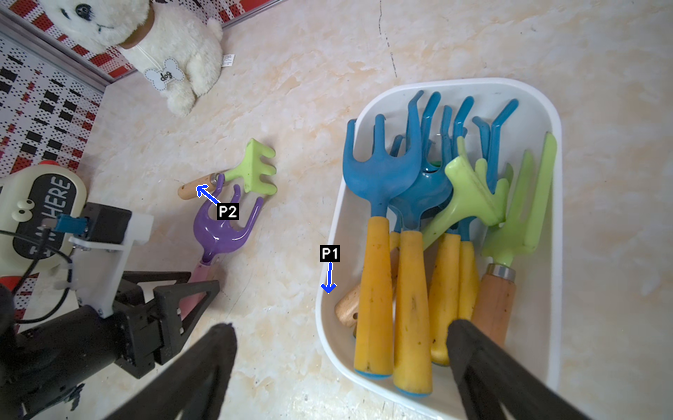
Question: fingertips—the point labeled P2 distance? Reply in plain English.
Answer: approx 0.348 metres

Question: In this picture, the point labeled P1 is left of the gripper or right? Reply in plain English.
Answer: Pretty sure it's left.

